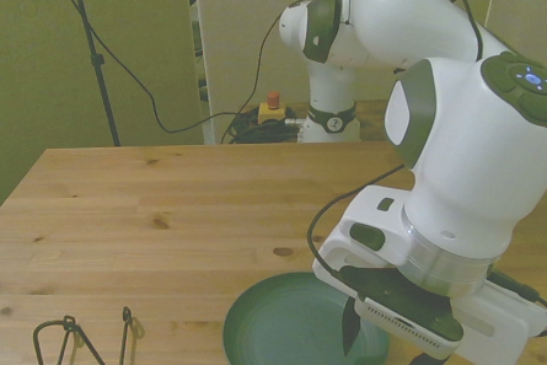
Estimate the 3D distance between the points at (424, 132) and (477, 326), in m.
0.178
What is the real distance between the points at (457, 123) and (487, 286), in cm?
15.8
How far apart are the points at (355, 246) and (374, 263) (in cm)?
2.4
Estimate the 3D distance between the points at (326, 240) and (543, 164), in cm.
19.8
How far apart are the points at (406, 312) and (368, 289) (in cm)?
4.0
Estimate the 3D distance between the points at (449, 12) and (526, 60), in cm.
24.5
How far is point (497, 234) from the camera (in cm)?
35.2
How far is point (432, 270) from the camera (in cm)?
37.8
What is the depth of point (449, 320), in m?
0.422
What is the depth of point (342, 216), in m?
0.420
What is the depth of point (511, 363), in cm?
40.7
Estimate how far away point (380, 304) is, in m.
0.456
